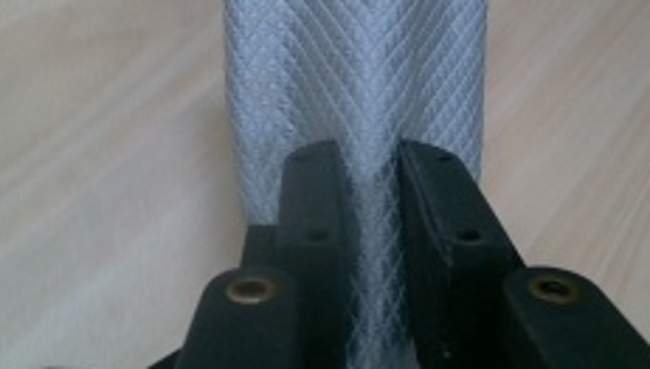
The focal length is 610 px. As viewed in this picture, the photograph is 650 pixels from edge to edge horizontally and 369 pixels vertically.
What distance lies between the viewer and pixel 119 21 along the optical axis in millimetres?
185

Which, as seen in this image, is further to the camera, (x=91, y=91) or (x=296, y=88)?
(x=91, y=91)

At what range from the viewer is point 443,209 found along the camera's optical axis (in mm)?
80

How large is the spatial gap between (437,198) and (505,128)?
0.421ft

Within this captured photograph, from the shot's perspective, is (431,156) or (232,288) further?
(431,156)

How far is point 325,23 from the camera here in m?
0.10

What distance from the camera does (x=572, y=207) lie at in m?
0.19

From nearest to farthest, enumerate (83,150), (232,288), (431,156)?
(232,288) < (431,156) < (83,150)

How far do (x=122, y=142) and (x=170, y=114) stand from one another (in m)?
0.02

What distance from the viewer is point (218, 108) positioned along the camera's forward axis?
0.591 feet

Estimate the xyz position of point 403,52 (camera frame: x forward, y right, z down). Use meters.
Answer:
(0.098, 0.013, -0.021)

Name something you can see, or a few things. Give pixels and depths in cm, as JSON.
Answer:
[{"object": "cloth", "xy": [361, 29], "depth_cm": 9.8}]

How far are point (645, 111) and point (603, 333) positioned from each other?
7.16 inches

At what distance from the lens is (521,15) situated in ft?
0.73

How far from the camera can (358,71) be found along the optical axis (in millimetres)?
96

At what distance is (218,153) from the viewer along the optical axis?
0.17 metres

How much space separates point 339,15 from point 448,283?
0.160 feet

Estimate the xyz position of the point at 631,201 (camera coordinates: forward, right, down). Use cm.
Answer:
(20.1, 10.0, 0.5)
